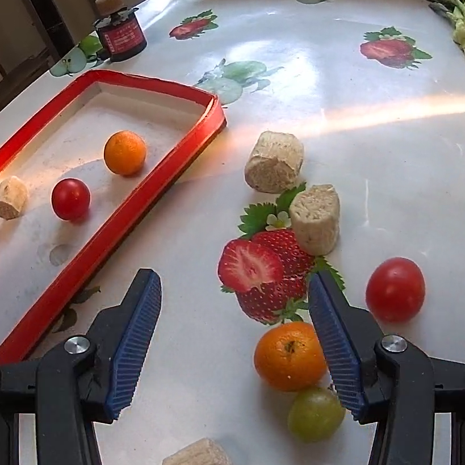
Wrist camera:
(1) Which is at less depth: the orange @ 287,353 or the beige chunk @ 278,153?
Solution: The orange.
(2) Hey, how wide's the beige chunk @ 278,153?
Solution: 3.3 cm.
(3) Give me the range from the camera to the tomato @ 394,294.
Solution: 14.9 cm.
